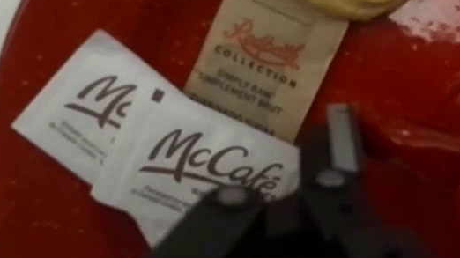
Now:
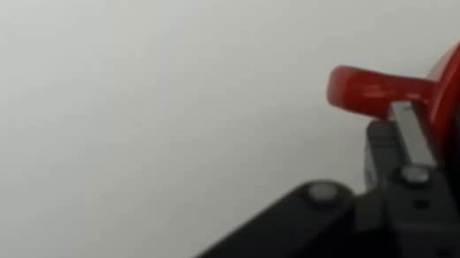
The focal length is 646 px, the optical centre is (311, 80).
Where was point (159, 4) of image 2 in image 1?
out of view
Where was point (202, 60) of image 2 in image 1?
out of view
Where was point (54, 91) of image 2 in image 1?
out of view
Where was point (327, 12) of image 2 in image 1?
out of view
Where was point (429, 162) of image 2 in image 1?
on the gripper
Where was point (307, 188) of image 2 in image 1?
on the gripper
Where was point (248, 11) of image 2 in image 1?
out of view
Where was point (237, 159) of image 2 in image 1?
out of view
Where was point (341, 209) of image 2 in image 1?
on the gripper
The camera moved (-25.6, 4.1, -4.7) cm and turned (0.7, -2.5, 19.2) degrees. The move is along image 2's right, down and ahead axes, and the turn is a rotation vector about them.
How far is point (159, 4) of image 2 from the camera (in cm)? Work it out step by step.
In image 1: out of view, so can't triangulate
Depth ≈ 28.9 cm
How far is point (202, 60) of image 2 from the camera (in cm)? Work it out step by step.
In image 1: out of view, so can't triangulate
Depth ≈ 29.0 cm
